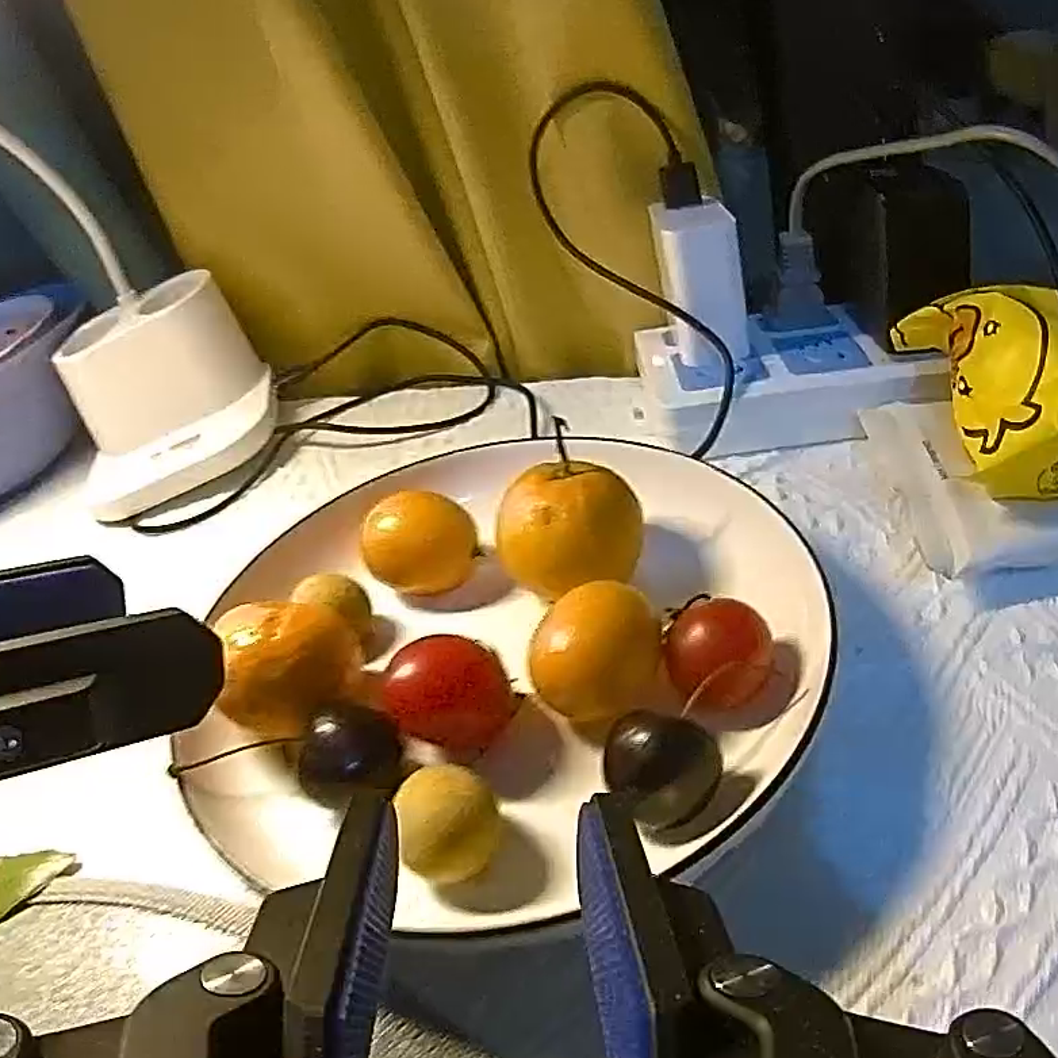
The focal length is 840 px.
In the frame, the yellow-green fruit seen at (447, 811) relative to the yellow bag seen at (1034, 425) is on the left.
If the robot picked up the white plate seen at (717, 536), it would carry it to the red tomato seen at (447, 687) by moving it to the left in the frame.
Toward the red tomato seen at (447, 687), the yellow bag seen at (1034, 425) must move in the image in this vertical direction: down.
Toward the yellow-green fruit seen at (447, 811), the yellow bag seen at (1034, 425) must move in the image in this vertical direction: down.
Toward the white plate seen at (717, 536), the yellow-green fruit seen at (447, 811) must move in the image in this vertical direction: up.
